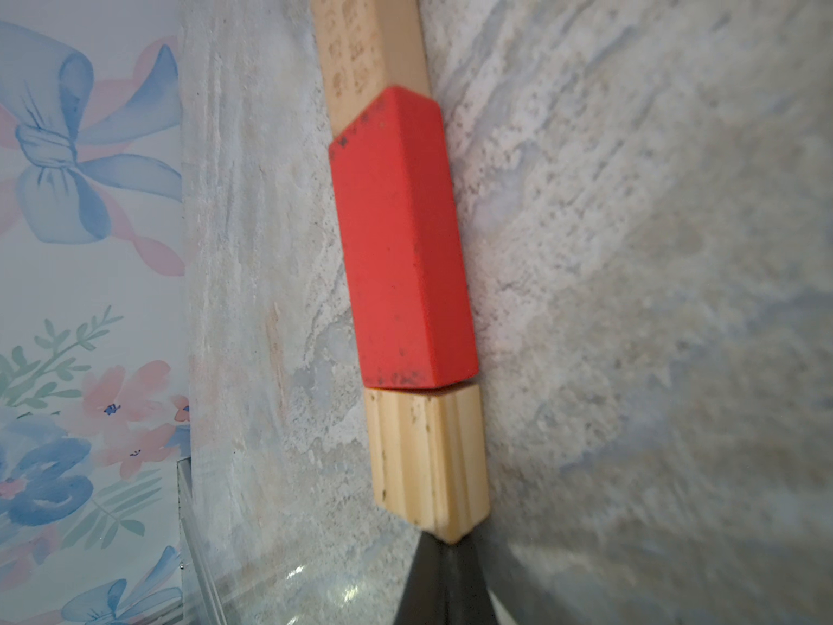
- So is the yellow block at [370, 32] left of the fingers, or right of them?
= left
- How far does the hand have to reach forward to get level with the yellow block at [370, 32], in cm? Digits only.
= 3.6
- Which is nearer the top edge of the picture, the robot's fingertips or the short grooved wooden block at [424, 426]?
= The short grooved wooden block at [424, 426].
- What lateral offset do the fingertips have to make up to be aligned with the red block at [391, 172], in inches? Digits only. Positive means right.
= -0.5
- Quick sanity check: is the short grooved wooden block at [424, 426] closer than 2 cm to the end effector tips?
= No.
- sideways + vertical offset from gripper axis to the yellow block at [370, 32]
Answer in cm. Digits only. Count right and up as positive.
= (-1.8, 10.6)
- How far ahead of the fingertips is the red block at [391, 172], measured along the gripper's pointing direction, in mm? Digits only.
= 22
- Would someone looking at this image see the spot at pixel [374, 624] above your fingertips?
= No.
